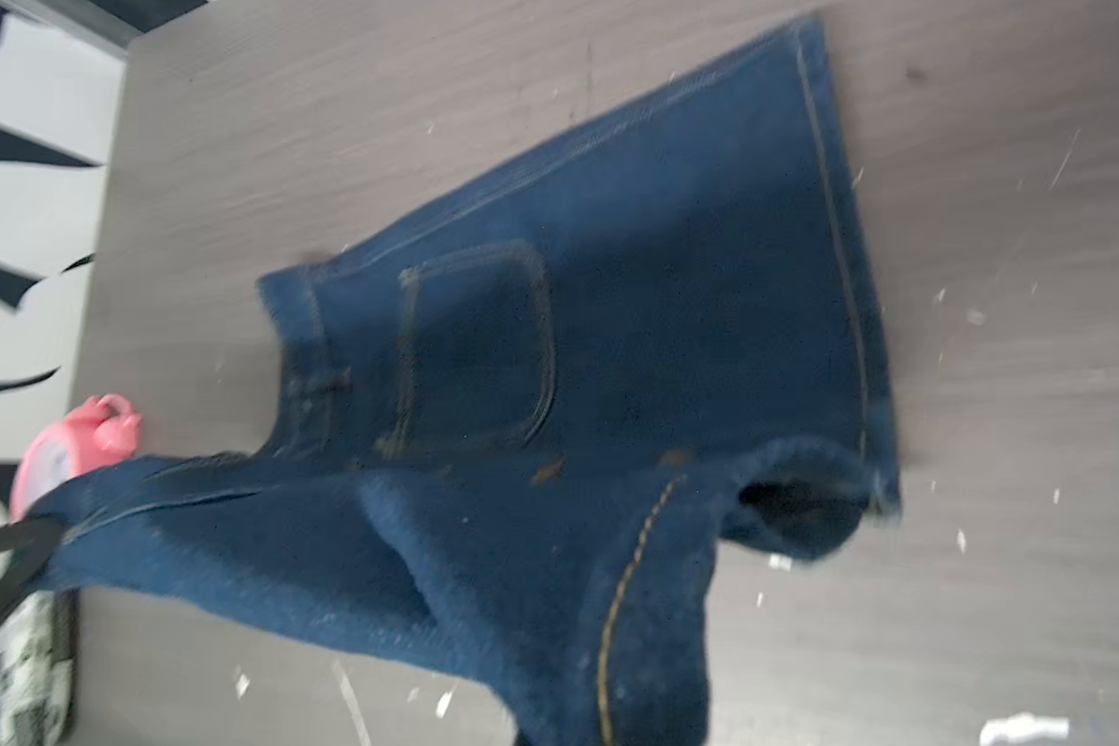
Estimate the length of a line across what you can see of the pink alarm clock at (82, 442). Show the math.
True span ≈ 13.0 cm
Opposite edges: (13, 482), (136, 413)
Span in the image = √((136 − 13)² + (482 − 413)²) = 141 px
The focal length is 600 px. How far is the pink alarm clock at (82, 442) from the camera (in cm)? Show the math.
Depth = focal length × true span / span in the image = 600 × 13.0 / 141 = 55.3 cm
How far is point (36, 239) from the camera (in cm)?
66.1
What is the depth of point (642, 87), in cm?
39.0
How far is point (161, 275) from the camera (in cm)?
59.0
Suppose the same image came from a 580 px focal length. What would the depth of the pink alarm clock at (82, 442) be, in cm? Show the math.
Depth = focal length × true span / span in the image = 580 × 13.0 / 141 = 53.5 cm
